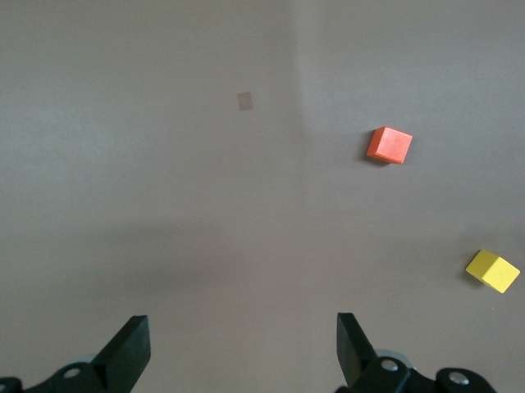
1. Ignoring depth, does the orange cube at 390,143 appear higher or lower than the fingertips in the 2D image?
higher
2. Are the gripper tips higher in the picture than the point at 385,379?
yes
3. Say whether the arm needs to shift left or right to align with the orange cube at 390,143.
right
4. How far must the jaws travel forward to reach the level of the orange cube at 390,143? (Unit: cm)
~36.5 centimetres
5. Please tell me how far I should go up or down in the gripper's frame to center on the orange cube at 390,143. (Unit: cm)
up 12.3 centimetres
